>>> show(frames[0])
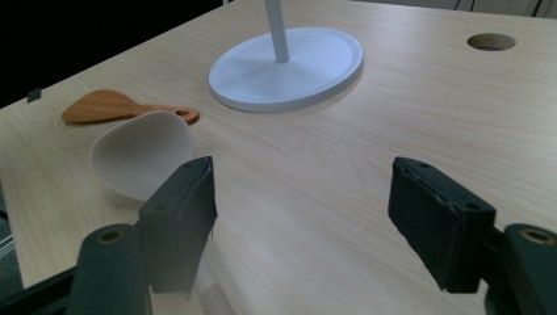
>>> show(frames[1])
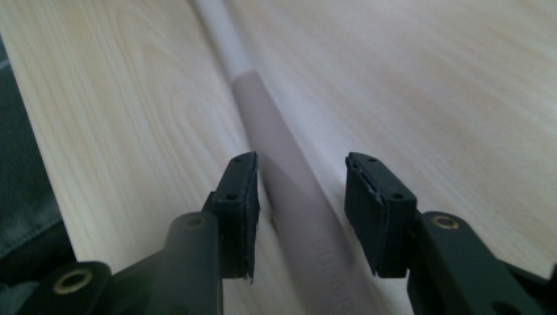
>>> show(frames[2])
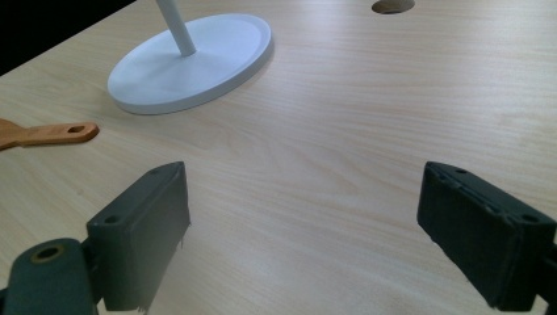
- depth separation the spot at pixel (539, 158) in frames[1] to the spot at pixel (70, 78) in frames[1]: 46 millimetres
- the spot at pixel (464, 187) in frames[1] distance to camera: 116 millimetres
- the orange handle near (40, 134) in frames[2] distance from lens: 293 millimetres
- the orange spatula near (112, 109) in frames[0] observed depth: 374 millimetres
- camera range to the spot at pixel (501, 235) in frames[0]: 67 millimetres
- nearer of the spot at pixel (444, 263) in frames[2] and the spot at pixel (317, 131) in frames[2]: the spot at pixel (444, 263) in frames[2]
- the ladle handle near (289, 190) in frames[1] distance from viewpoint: 102 millimetres
